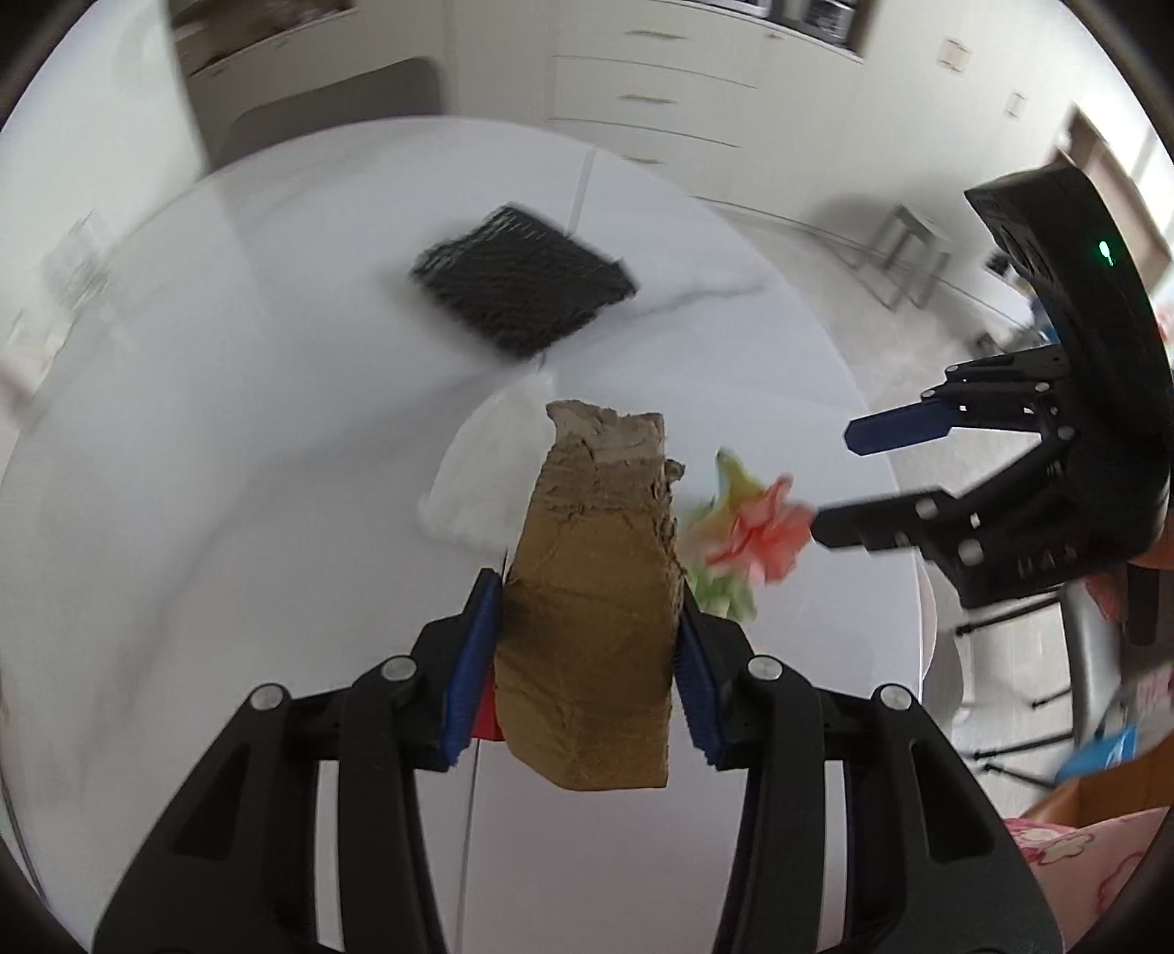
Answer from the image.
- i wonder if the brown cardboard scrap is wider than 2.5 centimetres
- yes
